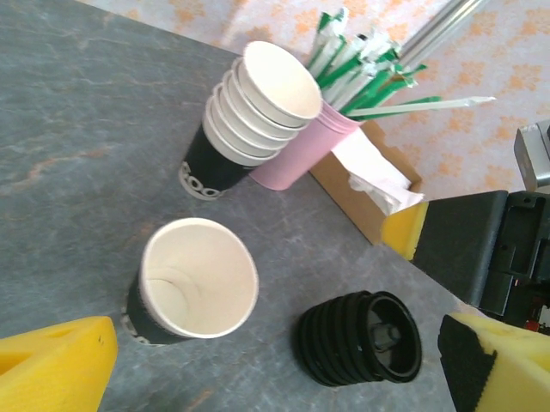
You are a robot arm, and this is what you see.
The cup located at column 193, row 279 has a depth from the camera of 32 centimeters.
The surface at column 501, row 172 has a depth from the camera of 64 centimeters.
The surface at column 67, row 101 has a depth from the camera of 37 centimeters.
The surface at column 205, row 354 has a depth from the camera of 32 centimeters.
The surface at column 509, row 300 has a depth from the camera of 19 centimeters.
